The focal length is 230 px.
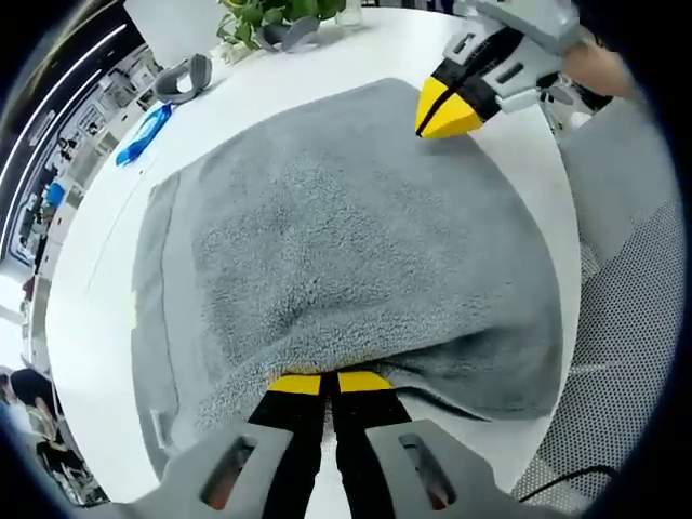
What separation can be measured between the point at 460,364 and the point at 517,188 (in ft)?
0.492

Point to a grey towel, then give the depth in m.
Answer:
(346, 249), 0.139 m

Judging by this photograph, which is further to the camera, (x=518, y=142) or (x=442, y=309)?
(x=518, y=142)

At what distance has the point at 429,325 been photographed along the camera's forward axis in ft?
0.356

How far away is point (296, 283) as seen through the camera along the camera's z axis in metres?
0.132

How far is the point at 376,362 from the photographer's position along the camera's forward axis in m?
0.108

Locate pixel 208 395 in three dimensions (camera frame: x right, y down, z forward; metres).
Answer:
(-0.092, 0.093, 0.123)

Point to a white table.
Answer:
(97, 324)

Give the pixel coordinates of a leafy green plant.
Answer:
(265, 13)

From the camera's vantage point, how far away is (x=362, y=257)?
13.5cm

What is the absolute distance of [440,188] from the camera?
14.8 centimetres

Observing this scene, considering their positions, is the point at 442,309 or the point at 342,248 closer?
the point at 442,309

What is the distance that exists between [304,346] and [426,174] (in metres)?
0.143

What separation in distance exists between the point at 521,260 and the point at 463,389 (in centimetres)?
9.3

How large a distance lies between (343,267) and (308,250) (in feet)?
0.084

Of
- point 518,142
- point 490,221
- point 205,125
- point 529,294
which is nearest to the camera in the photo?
point 529,294

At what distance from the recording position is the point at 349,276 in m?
0.130

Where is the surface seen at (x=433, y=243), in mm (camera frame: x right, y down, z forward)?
(59, -12, 134)

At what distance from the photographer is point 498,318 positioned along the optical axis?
0.106m

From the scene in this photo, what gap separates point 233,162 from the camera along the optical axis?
19.8cm
